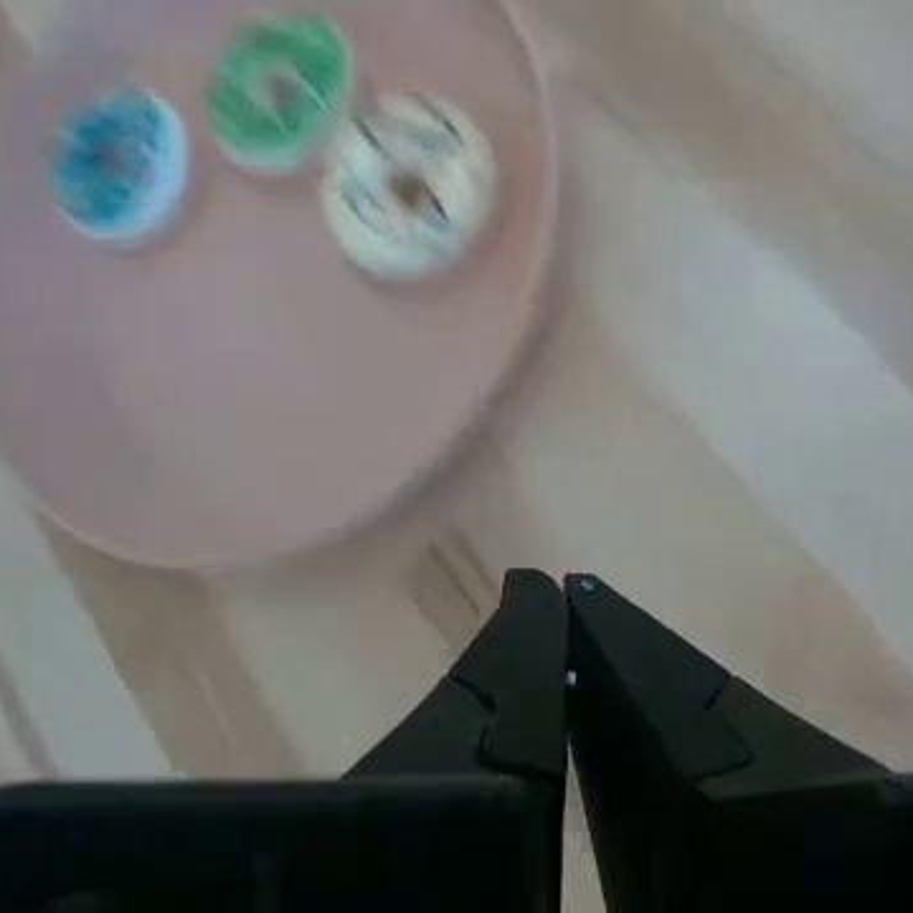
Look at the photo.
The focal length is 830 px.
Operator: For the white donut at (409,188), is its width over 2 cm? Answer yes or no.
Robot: yes
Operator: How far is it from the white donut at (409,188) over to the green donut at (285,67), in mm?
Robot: approximately 60 mm
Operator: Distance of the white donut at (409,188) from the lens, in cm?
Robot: approximately 21.6 cm
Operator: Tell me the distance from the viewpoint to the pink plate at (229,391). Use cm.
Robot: approximately 24.3 cm
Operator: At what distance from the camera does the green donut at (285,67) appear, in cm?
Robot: approximately 23.7 cm
